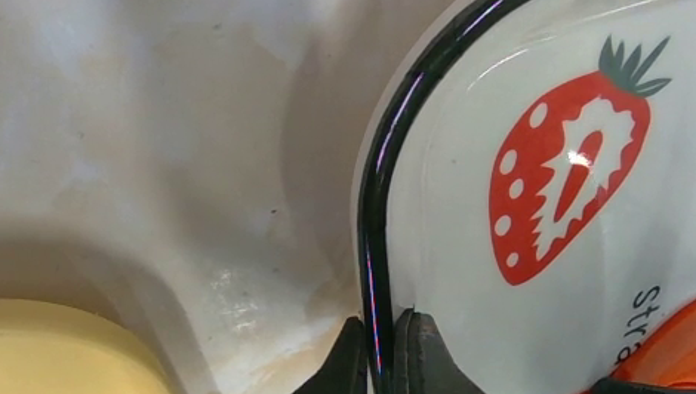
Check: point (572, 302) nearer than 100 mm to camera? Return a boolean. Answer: false
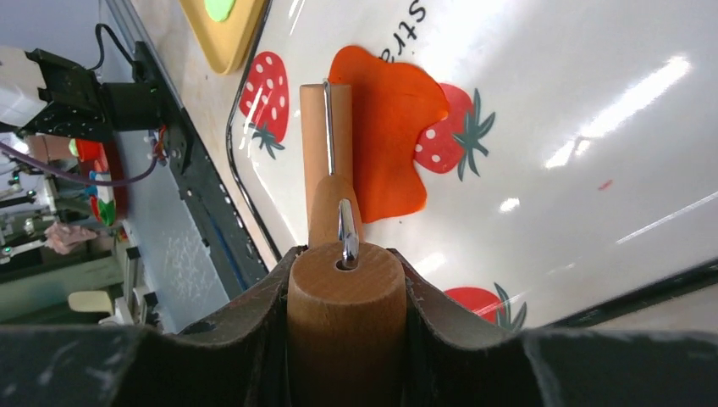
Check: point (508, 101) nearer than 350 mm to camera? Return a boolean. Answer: true
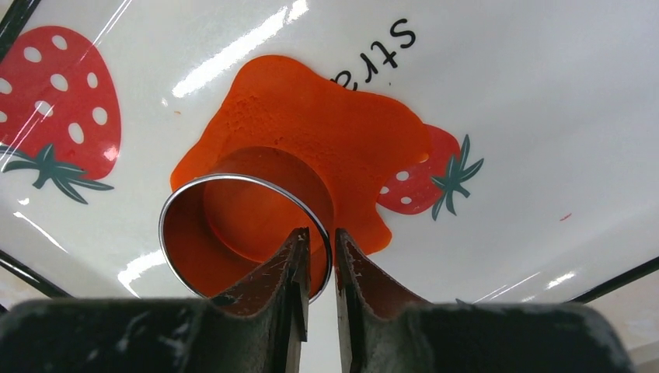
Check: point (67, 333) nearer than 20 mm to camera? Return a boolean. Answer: false
